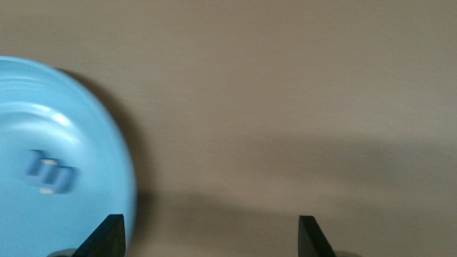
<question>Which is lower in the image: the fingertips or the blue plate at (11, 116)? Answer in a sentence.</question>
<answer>The fingertips are lower in the image.</answer>
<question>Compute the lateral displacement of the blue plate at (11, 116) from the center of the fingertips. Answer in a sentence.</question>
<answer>The TCP must translate sideways to align with the blue plate at (11, 116), by 16.0 cm to the left.</answer>
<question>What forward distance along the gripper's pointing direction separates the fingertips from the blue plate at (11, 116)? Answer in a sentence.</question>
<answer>Looking down the gripper's axis, the fingertips are behind the blue plate at (11, 116) by 7.2 cm.</answer>
